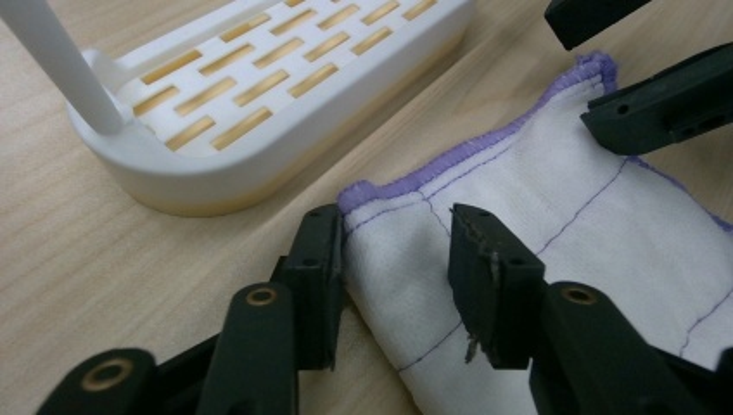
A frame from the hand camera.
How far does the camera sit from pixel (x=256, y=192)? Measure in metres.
0.113 meters
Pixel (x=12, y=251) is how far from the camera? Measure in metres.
0.104 meters
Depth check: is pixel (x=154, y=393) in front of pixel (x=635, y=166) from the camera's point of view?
yes
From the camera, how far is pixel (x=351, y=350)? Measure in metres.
0.103 meters
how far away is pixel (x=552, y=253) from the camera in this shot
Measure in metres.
0.098 meters
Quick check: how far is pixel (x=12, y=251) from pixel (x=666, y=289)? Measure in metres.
0.175 meters
